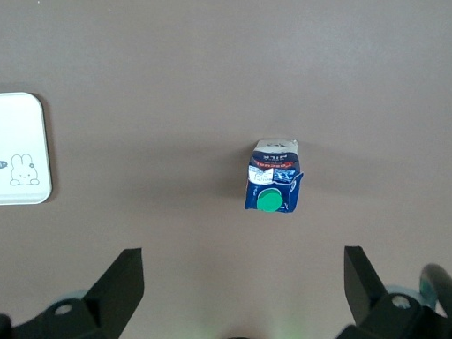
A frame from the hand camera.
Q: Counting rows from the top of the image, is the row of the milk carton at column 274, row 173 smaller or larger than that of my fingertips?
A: smaller
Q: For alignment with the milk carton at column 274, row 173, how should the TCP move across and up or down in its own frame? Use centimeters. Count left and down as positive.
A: [-2.5, 3.2]
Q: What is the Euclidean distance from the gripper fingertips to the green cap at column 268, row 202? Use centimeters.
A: 29.2
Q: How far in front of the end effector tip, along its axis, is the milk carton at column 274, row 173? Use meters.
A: 0.283
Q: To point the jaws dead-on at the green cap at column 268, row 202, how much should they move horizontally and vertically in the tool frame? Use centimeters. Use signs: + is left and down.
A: [-1.7, 7.1]
